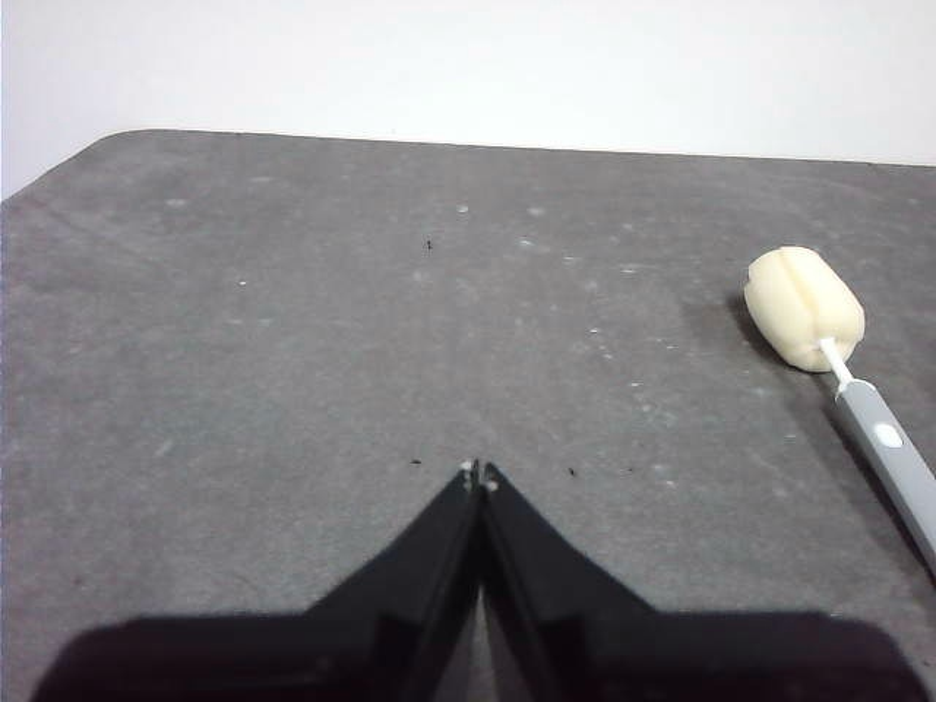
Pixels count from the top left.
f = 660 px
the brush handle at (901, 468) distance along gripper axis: 156 millimetres
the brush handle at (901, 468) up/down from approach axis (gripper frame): Down 82 millimetres
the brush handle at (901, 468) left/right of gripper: Right
